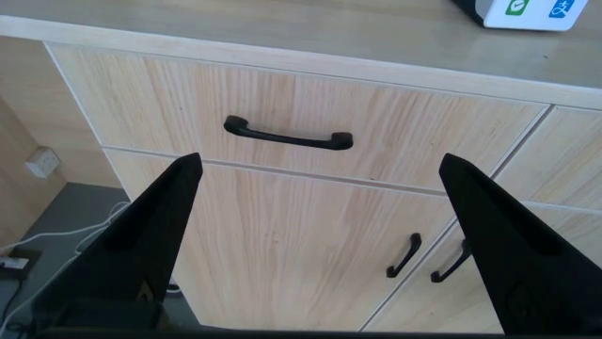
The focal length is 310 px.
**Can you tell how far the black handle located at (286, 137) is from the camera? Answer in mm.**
about 292 millimeters

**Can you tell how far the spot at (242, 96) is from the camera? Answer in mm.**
about 274 millimeters

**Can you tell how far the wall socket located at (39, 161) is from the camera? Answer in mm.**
about 1107 millimeters

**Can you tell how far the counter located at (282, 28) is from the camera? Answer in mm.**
about 256 millimeters

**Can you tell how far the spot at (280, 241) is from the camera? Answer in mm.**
about 471 millimeters

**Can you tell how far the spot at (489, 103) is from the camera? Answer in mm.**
about 252 millimeters

